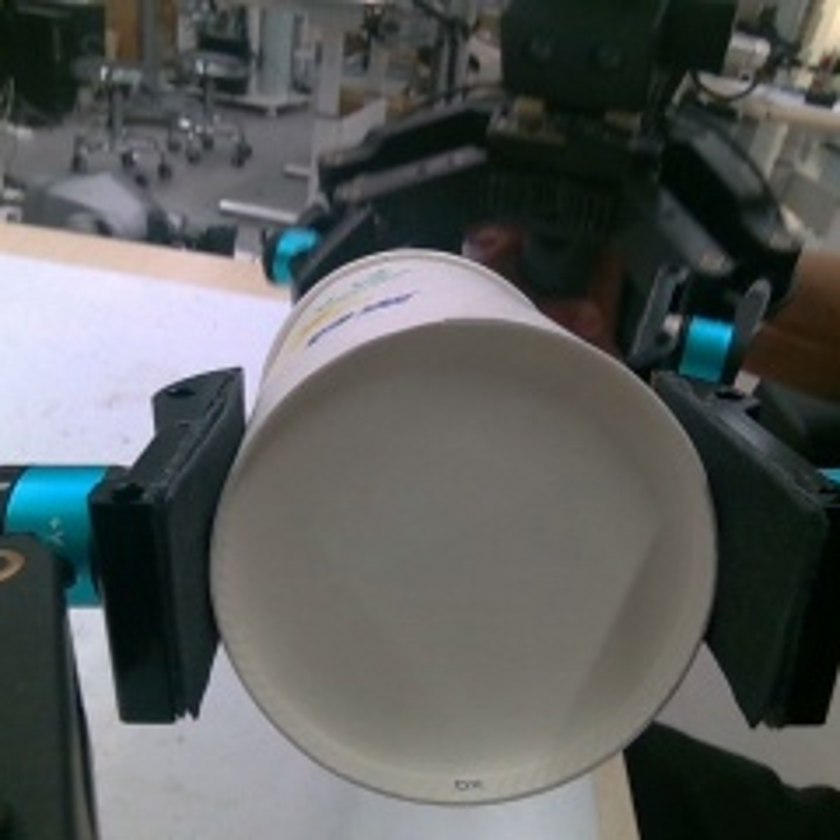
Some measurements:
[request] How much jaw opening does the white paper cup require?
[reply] I'd say 5.6 cm.
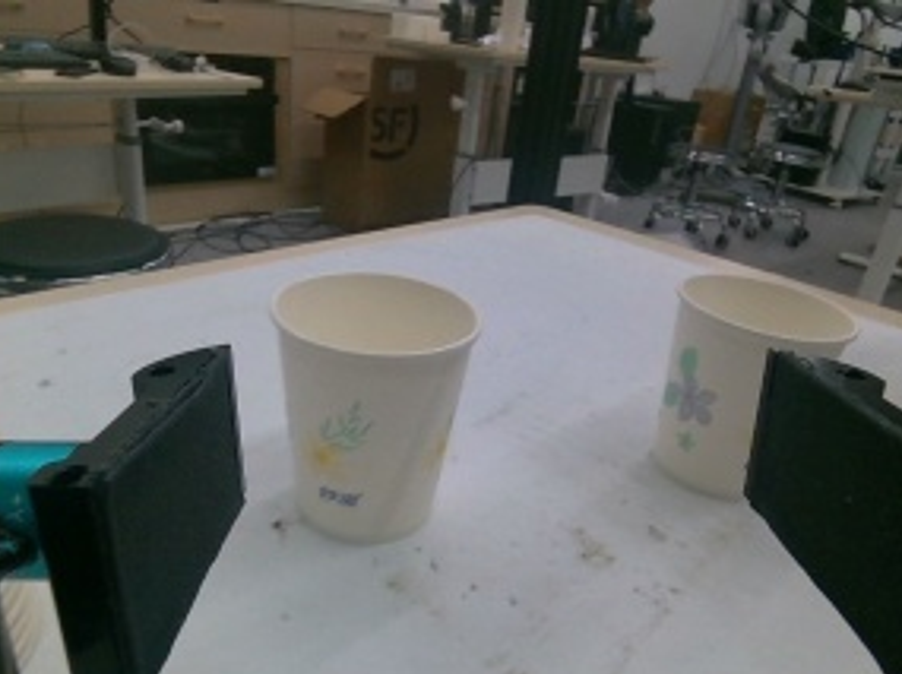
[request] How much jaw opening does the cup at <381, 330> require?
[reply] I'd say 5.6 cm.
